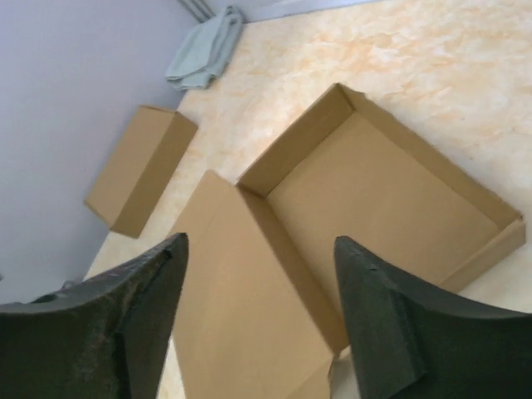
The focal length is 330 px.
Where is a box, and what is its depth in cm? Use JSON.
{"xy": [128, 187], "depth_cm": 63.0}
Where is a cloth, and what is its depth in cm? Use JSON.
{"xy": [202, 58], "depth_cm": 71.2}
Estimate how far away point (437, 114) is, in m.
0.376
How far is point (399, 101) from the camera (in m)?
0.414
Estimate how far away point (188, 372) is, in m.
0.444
